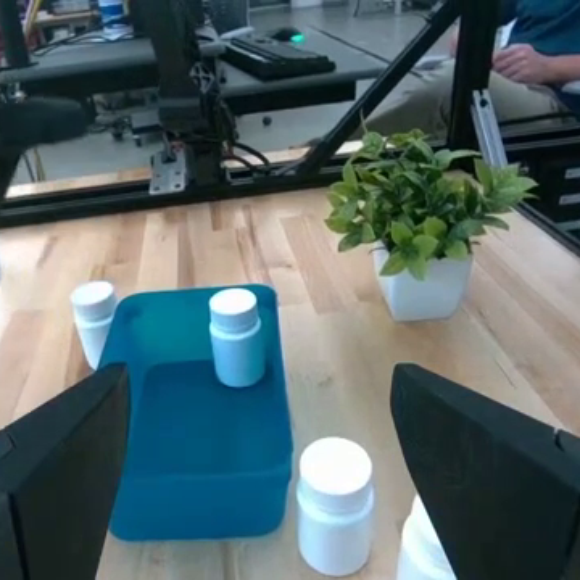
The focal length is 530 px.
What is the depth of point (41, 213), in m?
0.617
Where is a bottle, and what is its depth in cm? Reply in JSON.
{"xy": [237, 340], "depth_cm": 36.4}
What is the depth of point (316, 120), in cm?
101.3
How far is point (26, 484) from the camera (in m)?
0.061
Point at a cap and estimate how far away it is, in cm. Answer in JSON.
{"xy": [234, 303], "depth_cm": 36.5}
